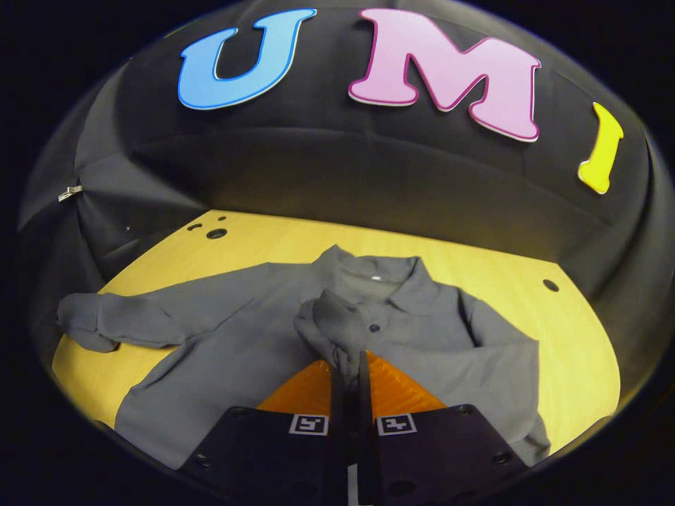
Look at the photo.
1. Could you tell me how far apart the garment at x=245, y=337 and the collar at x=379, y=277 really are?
About 23.7 cm
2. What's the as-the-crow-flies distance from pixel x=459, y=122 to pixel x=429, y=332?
About 39.7 cm
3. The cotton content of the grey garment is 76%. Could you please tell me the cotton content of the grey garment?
The cotton content of the grey garment is 76%.
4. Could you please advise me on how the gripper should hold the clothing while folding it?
Pinch the fabric gently at an edge and move it slowly so that it doesn't bunch up or snag.
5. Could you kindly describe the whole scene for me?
A grey collared garment is spread out on a light wooden surface, with a gripper with orange parts reaching in from the bottom. Behind it is a black fabric backdrop with large blue, pink and yellow letters on it.
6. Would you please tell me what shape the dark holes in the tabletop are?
Round or oval
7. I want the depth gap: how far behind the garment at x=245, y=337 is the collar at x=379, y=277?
About 13.0 cm
